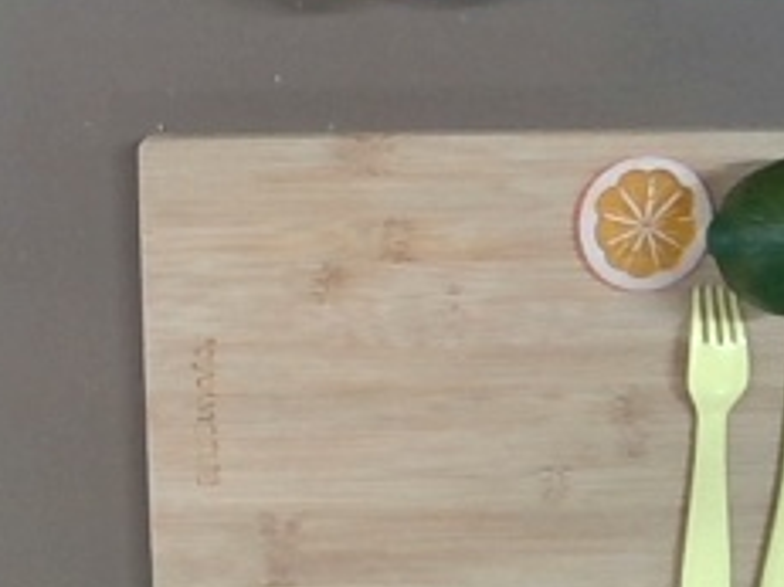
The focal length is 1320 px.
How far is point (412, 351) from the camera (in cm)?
57.1
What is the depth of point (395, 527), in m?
0.59
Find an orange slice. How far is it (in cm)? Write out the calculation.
Location: (643, 212)
Opposite edges: (644, 157), (644, 290)
Apparent span = 290 - 157 = 133 px
Actual span ~ 5.6 cm
Distance = focal length * actual span / apparent span = 1320 * 5.6 / 133 = 55.6 cm
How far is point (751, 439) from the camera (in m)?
0.57
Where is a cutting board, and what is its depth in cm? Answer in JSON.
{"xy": [425, 432], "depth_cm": 57.8}
